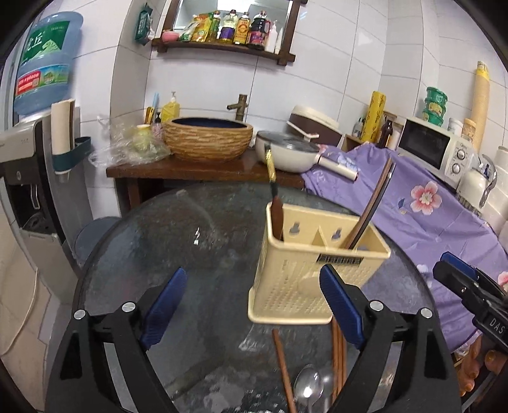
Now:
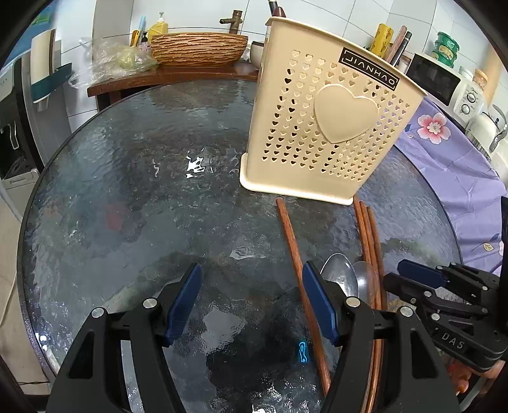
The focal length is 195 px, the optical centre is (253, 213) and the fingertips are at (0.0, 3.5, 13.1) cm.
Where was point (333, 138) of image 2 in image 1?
[311, 296]
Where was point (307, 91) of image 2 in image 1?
[293, 278]
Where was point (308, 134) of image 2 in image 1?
[294, 295]
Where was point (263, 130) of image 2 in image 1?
[264, 295]
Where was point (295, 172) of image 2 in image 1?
[286, 312]
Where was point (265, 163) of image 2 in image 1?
[265, 308]
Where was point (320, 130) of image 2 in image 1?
[302, 293]
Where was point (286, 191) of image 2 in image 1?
[280, 321]
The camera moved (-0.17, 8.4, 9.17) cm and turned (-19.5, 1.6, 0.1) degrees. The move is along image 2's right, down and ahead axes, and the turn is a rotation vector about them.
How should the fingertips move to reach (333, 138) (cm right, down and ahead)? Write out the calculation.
Same point in image 1: (311, 296)
Lens distortion: too large to triangulate
Estimated depth ≈ 14.3 cm
Right of the camera ≈ 6.6 cm
Down from the camera ≈ -6.2 cm
Offset = (right, down, depth) − fingertips = (6.6, -6.2, 14.3) − (0.0, 3.5, 13.1) = (6.6, -9.7, 1.2) cm
Between the fingers? no
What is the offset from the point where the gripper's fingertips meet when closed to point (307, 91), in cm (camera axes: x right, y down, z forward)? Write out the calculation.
Same point in image 1: (293, 278)
Lens distortion: too large to triangulate
Estimated depth ≈ 11.3 cm
Right of the camera ≈ 3.8 cm
Down from the camera ≈ -8.5 cm
Offset = (right, down, depth) − fingertips = (3.8, -8.5, 11.3) − (0.0, 3.5, 13.1) = (3.8, -12.0, -1.8) cm
Between the fingers? no
